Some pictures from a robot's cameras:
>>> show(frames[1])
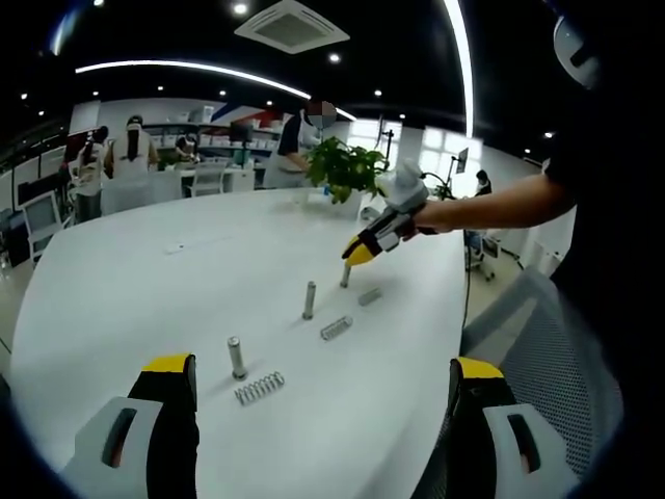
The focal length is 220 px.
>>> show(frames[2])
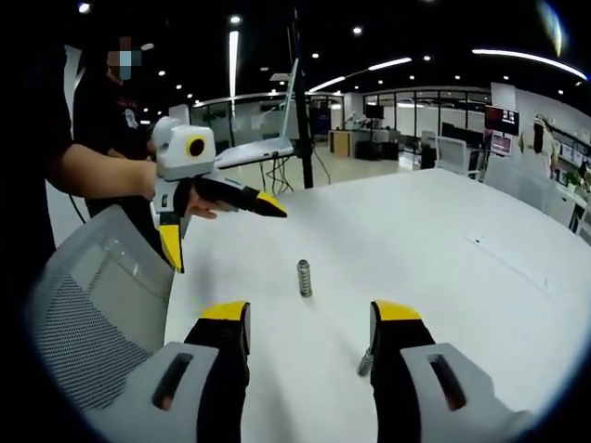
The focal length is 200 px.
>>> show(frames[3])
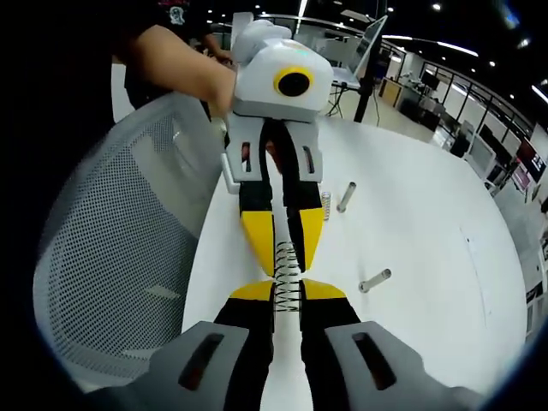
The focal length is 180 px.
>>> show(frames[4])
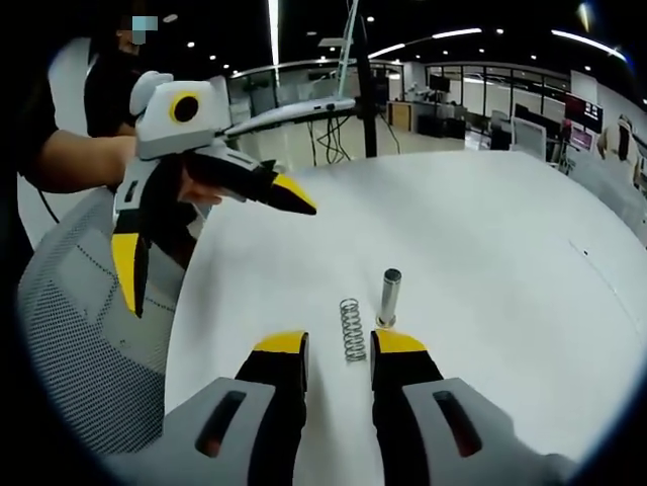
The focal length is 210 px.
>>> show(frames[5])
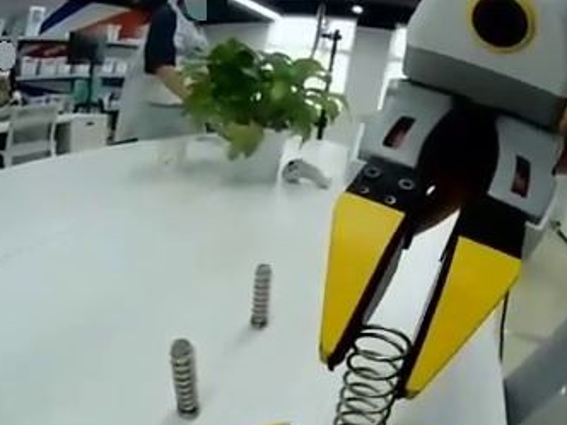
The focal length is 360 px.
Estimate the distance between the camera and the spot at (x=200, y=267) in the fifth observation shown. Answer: ~411 millimeters.
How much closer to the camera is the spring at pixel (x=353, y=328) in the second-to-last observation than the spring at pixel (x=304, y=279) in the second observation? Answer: 87 millimeters.
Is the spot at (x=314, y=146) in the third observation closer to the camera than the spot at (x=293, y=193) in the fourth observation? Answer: Yes.
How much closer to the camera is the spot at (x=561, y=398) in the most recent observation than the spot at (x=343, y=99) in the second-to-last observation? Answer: 150 millimeters.
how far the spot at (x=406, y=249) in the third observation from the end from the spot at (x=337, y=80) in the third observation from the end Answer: ~442 millimeters.
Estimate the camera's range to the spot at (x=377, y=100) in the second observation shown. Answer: ~4881 millimeters.
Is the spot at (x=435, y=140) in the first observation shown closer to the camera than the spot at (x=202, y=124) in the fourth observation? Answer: No.
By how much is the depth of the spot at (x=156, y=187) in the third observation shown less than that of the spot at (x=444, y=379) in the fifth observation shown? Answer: 51 millimeters.
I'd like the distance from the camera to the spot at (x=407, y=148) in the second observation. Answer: ~4840 millimeters.
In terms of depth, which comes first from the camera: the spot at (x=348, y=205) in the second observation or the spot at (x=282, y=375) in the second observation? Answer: The spot at (x=282, y=375) in the second observation.
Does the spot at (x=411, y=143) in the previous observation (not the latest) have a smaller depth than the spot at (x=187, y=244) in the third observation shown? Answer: No.
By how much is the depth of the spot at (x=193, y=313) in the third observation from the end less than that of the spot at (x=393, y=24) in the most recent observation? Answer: 4481 millimeters.
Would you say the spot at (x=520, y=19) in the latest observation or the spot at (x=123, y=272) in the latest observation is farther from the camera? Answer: The spot at (x=123, y=272) in the latest observation.
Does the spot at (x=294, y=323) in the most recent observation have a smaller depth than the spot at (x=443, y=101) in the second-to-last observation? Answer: Yes.
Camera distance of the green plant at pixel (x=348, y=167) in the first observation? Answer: ~804 millimeters.
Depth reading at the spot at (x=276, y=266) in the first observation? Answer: ~434 millimeters.
